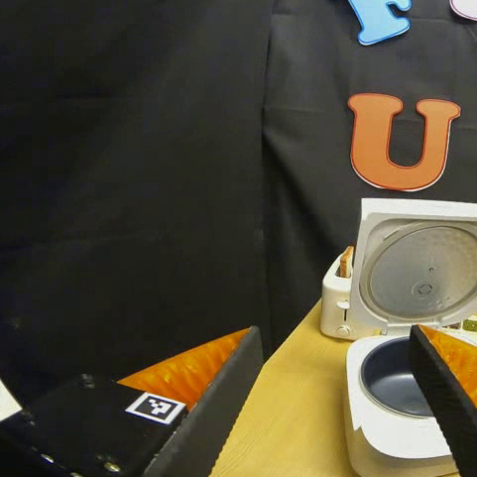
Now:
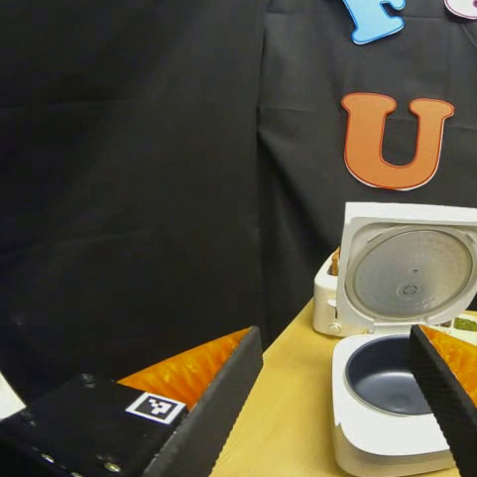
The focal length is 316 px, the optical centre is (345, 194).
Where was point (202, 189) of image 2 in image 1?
[207, 190]
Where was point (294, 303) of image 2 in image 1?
[299, 306]
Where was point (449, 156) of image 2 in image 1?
[456, 156]
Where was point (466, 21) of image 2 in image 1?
[471, 22]
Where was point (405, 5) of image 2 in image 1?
[410, 6]
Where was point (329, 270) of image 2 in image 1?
[337, 271]
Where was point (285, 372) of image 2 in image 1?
[294, 375]
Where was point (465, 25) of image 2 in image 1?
[470, 26]
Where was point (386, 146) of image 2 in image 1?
[392, 146]
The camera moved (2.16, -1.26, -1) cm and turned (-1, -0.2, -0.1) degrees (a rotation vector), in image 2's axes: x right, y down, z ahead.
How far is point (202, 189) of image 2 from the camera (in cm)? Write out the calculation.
Match in image 1: (207, 190)
Lens distortion: too large to triangulate
Estimated depth ≈ 76.1 cm
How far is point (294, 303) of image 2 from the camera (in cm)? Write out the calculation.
Match in image 1: (299, 306)
Lens distortion: too large to triangulate
Estimated depth ≈ 101.7 cm
